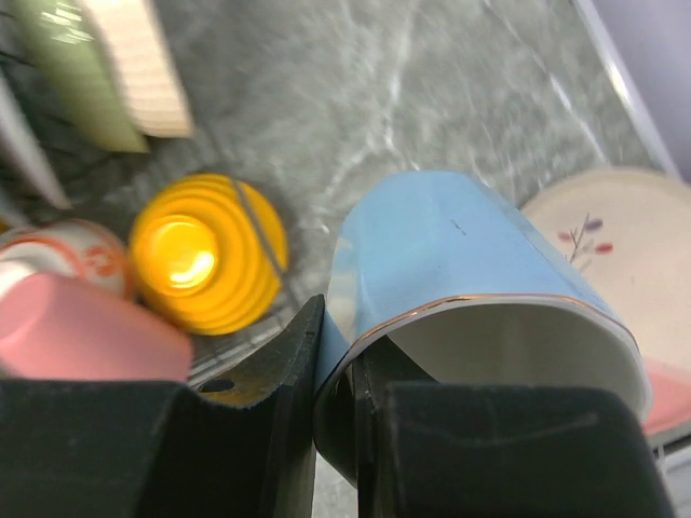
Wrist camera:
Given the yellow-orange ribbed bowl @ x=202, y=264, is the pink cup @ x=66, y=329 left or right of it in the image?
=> left
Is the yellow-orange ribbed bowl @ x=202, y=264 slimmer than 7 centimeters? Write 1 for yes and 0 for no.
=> 0
